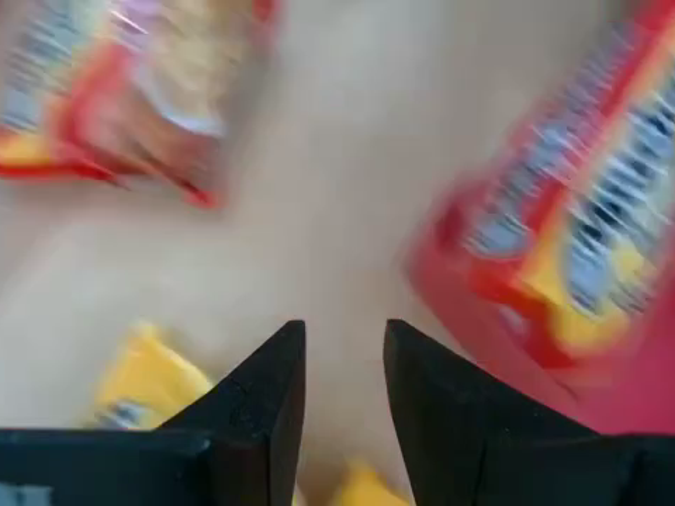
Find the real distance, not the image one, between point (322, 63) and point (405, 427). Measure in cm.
19.5 cm

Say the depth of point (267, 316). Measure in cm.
20.4 cm

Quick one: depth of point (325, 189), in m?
0.220 m

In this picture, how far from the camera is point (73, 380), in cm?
18.7 cm

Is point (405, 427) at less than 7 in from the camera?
Yes

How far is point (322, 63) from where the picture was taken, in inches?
9.2 in

